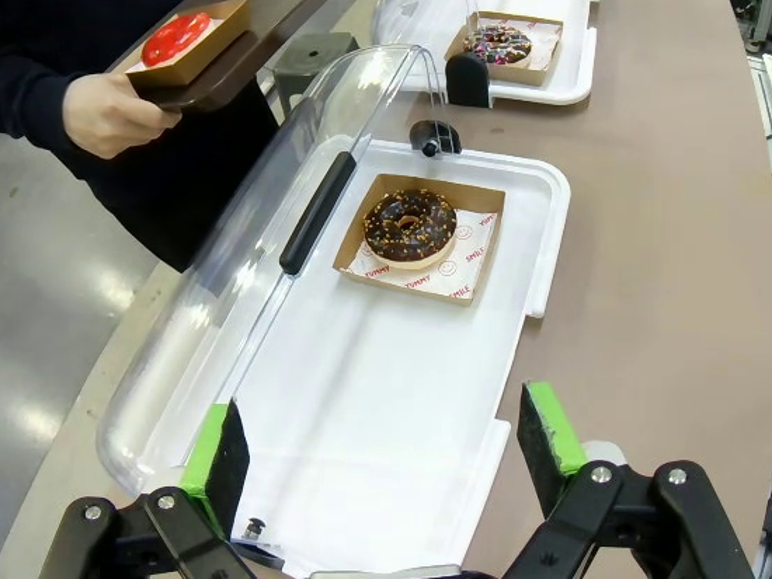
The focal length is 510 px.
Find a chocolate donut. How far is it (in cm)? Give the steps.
Position in the image: (411, 225)
Edges: (364, 228), (455, 228)
Size in pixels = 455 - 364 = 91 px
Physical size ~ 9.0 cm
Depth = focal length * physical size / size in pixels = 510 * 9.0 / 91 = 50.4 cm
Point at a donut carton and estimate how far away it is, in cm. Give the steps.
Position in the image: (451, 278)
Edges: (352, 221), (495, 251)
Size in pixels = sqrt((495 - 352)**2 + (251 - 221)**2) = 146 px
Physical size ~ 14.9 cm
Depth = focal length * physical size / size in pixels = 510 * 14.9 / 146 = 52.0 cm
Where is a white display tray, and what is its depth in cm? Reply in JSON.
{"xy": [367, 386], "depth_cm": 44.0}
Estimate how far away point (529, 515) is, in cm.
35.2
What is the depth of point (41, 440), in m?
1.522
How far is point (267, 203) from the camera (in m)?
0.362
